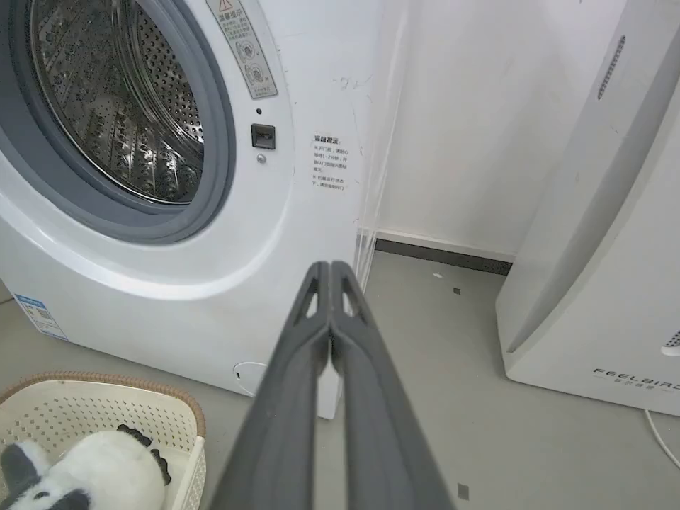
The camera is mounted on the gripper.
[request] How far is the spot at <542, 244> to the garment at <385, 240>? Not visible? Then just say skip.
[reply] skip
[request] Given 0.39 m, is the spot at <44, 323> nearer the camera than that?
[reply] No
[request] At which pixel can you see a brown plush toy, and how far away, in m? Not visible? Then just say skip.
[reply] skip
